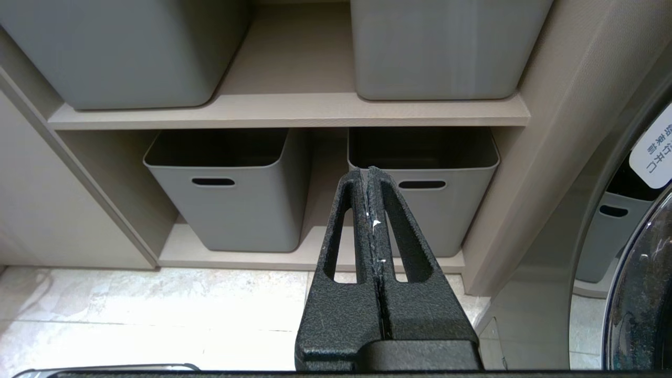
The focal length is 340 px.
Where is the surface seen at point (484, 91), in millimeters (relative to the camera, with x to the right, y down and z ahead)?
(211, -142, 480)

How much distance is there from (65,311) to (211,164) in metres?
0.488

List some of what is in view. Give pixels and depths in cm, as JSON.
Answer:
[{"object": "tubs", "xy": [226, 194], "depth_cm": 65.7}]

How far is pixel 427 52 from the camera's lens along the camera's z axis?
438mm

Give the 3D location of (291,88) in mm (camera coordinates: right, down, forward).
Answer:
(-72, -168, 553)

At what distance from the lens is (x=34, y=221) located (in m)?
0.700

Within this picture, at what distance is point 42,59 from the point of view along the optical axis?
465 millimetres

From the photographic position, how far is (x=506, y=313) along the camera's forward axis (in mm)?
547

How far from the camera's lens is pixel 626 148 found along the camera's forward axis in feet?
0.951

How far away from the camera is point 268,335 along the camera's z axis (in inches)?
29.09

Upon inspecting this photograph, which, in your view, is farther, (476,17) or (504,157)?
(504,157)

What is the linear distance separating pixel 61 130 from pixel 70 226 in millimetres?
253

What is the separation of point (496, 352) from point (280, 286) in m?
0.474

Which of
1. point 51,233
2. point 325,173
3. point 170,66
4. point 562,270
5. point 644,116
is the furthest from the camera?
point 325,173

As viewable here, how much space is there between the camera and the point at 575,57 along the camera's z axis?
0.375 meters

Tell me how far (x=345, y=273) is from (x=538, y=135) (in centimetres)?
52.8

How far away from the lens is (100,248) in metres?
0.767

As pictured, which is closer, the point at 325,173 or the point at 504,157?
the point at 504,157
